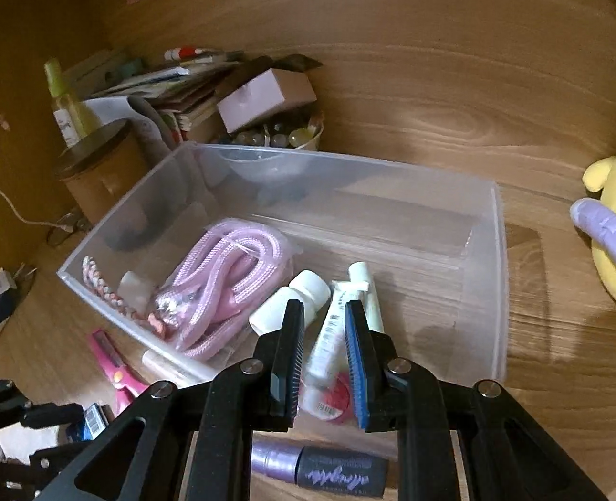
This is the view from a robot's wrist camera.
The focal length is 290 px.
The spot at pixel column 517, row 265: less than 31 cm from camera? Yes
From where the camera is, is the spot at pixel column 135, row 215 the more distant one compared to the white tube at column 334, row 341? Yes
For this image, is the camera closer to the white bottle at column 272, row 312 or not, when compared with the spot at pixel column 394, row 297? Yes
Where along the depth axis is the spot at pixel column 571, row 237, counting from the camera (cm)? About 20 cm
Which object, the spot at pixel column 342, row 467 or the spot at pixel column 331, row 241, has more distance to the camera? The spot at pixel column 331, row 241
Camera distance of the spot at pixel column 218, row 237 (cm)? About 22 cm
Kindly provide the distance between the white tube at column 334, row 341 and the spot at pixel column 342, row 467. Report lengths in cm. About 7 cm
